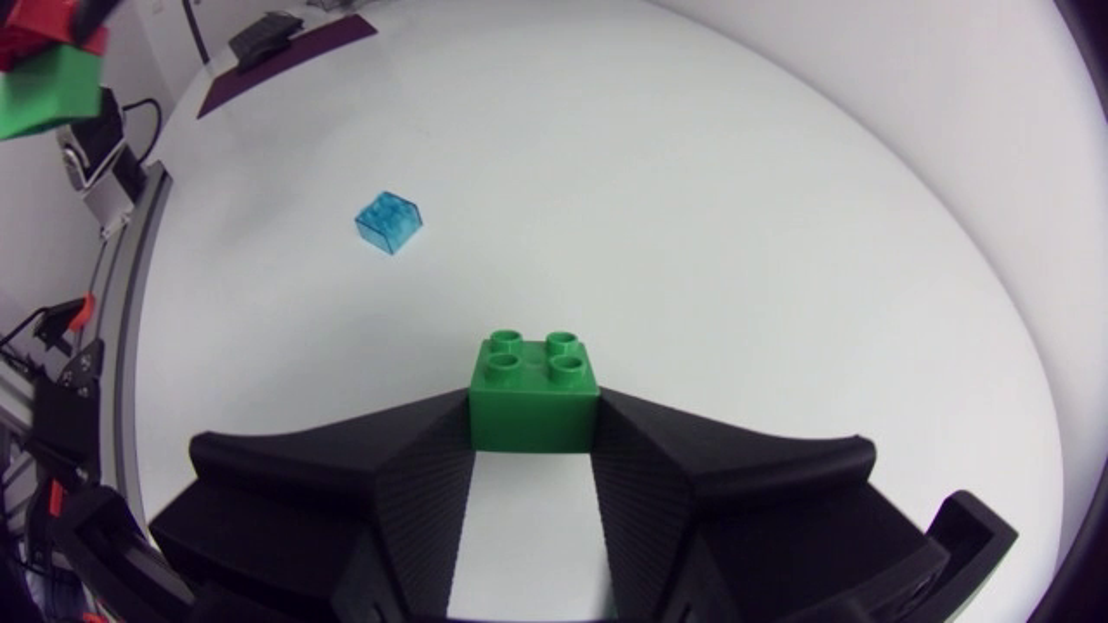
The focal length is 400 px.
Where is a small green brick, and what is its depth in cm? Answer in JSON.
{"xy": [539, 390], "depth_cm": 9.7}
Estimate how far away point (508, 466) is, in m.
0.173
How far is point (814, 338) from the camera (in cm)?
20.8
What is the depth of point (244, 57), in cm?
49.9
